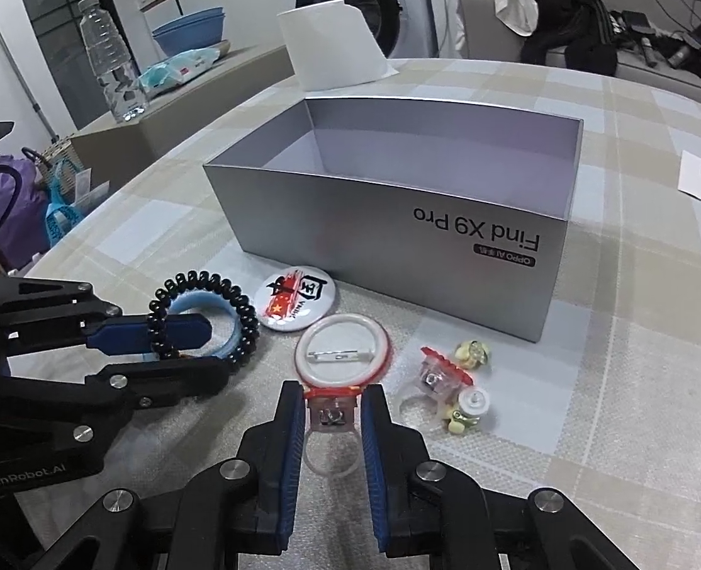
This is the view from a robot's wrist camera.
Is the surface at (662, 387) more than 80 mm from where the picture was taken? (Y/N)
Y
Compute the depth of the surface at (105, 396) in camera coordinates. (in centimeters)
11.3
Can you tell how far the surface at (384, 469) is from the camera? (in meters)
0.079
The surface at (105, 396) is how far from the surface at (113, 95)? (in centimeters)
53.2
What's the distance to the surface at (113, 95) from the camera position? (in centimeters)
44.6
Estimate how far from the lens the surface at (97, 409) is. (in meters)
0.109
